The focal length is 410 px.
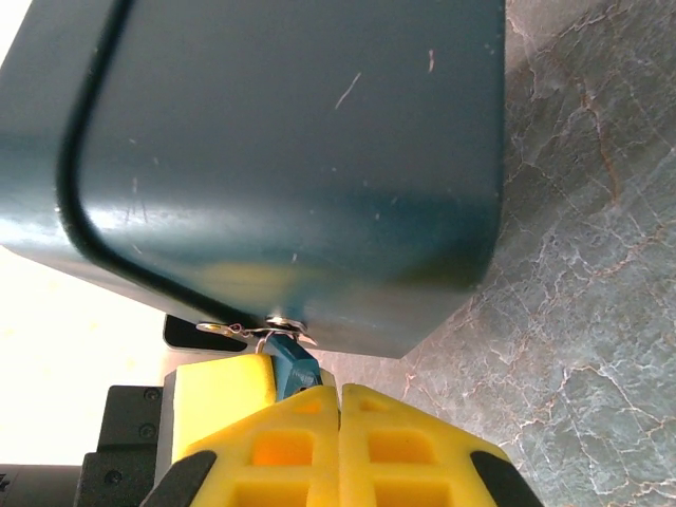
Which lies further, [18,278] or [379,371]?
[18,278]

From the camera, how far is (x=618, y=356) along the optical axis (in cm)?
12.5

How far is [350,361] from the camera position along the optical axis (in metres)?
0.390

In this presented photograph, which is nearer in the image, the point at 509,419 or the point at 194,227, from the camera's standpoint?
the point at 194,227

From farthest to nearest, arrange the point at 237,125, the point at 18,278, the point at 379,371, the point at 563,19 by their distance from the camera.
the point at 18,278 → the point at 379,371 → the point at 563,19 → the point at 237,125

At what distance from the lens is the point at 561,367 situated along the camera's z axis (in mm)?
147

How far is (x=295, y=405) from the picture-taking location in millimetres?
80

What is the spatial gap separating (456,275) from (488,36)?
0.037 meters

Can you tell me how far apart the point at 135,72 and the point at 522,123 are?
143 mm

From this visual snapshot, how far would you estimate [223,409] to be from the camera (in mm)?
117

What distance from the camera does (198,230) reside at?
61 millimetres

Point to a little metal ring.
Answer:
(285,322)

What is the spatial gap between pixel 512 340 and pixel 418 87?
0.142 metres

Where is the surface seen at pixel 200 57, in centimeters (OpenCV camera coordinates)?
(-2.1, -2.9, 6.1)

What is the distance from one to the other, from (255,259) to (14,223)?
0.037 m

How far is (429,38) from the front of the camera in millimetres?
61

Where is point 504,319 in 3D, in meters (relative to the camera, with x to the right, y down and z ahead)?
(0.069, 0.030, 0.176)

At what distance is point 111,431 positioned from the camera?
15.6cm
